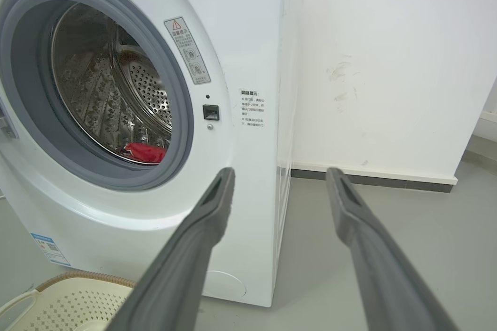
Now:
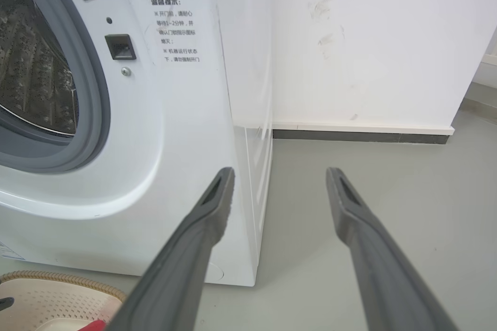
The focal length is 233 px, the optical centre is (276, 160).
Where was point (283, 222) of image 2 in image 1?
[297, 253]
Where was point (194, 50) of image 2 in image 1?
[261, 120]
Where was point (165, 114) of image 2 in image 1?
[232, 156]
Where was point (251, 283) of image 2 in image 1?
[268, 304]
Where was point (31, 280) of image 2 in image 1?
[88, 280]
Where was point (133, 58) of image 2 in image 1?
[217, 119]
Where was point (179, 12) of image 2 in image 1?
[256, 99]
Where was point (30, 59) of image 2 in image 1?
[108, 101]
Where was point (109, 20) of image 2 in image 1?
[207, 96]
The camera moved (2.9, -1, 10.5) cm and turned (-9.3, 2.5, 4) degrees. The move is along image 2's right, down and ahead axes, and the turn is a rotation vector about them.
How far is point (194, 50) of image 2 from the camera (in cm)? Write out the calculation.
Same point in image 1: (261, 120)
Lens distortion: small
Without the rotation = (261, 120) rotated by (9.3, -2.5, -4) degrees = (246, 81)
Shift in x = 246 − 194 = 52 px
Pixels from centre = 246 − 276 = -30 px
Depth = (focal length × move right − pixels from centre × move ahead) / shift = (233 × 2.9 − (-30) × 10.5) / 52 = (675.7 − (-315)) / 52 = 990.7 / 52 = 19.1 cm
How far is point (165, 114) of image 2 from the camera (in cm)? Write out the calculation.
Same point in image 1: (232, 156)
Lens distortion: small
Without the rotation = (232, 156) rotated by (9.3, -2.5, -4) degrees = (219, 121)
Shift in x = 219 − 165 = 54 px
Pixels from centre = 219 − 276 = -57 px
Depth = (focal length × move right − pixels from centre × move ahead) / shift = (233 × 2.9 − (-57) × 10.5) / 54 = (675.7 − (-598.5)) / 54 = 1274.2 / 54 = 23.6 cm
